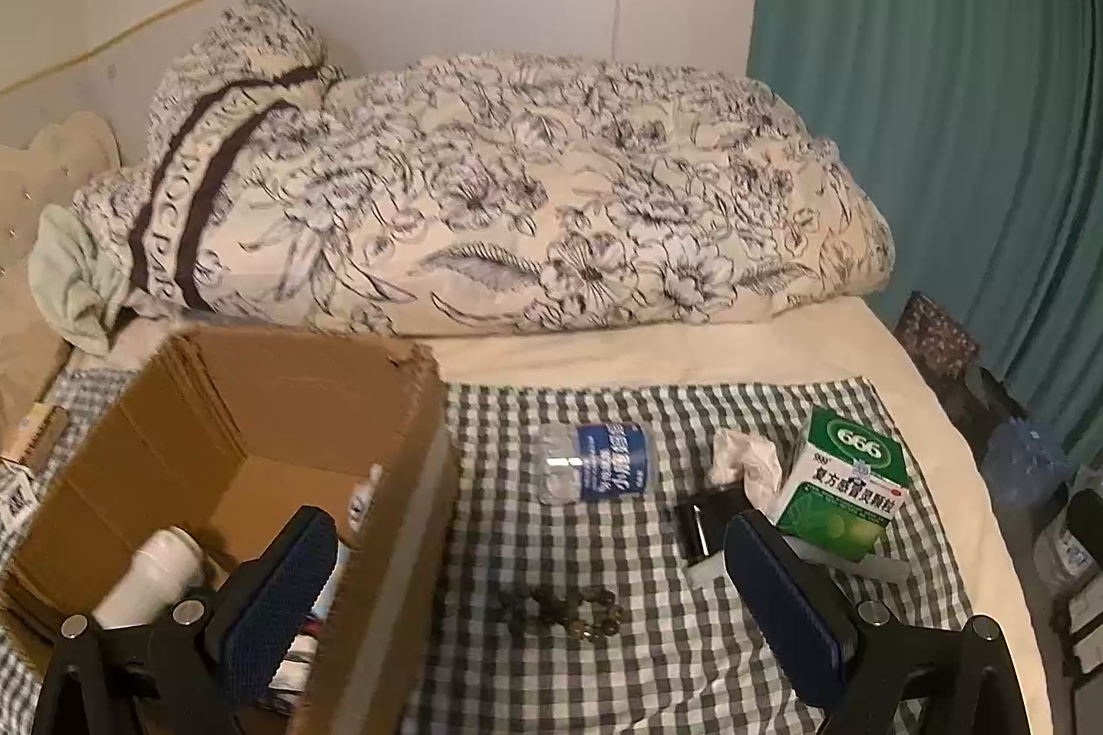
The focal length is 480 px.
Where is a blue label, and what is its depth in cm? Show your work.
Pixel: (609, 449)
Opposite edges: (610, 423), (615, 498)
Size in the image = √((615 − 610)² + (498 − 423)²) = 75 px
True size ≈ 5.6 cm
Distance from the camera = focal length × true size ÷ size in the image = 480 × 5.6 ÷ 75 = 35.8 cm
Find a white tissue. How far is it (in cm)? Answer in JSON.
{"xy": [741, 456], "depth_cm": 31.7}
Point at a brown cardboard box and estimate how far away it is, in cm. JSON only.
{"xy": [234, 428], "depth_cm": 36.4}
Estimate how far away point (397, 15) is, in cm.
87.2
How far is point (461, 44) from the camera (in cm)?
92.8
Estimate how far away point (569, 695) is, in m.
0.25
